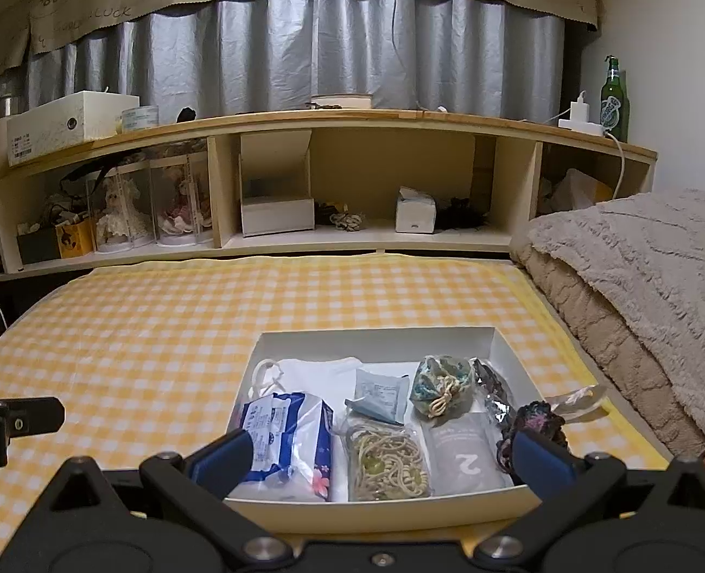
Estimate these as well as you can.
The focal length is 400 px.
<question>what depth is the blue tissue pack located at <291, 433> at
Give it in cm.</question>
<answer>roughly 35.0cm</answer>
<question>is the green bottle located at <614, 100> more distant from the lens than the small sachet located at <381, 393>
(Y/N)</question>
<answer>Y</answer>
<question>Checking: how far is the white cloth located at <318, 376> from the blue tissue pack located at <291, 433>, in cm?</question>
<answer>roughly 15.3cm</answer>
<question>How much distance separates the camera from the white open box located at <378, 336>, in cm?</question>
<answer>roughly 52.2cm</answer>
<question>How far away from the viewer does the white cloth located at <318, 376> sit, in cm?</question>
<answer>roughly 50.1cm</answer>
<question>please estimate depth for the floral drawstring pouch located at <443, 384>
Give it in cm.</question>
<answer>roughly 41.2cm</answer>
